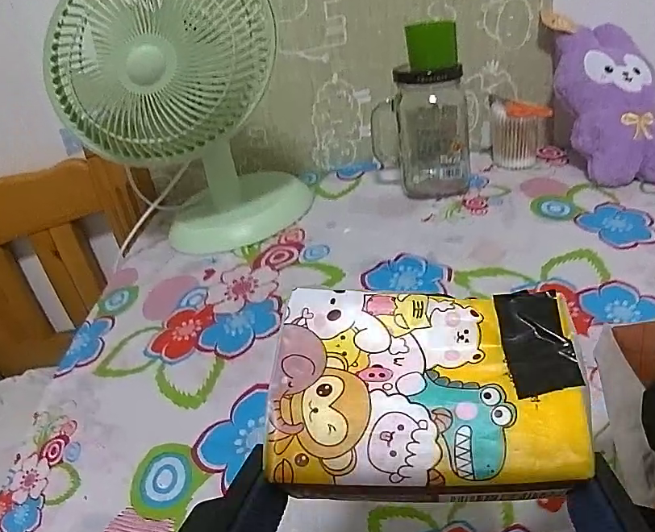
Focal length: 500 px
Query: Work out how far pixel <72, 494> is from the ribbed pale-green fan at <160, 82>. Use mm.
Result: Approximately 314mm.
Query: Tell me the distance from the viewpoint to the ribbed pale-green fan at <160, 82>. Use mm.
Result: Approximately 379mm.
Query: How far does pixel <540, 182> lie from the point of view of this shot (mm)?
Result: Approximately 517mm.
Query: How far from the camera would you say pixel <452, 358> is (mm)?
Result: Approximately 110mm.
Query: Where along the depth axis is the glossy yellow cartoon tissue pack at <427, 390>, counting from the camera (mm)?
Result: Approximately 106mm.
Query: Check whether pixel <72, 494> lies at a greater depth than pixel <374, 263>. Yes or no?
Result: No.
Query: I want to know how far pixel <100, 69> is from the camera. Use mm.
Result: Approximately 370mm.
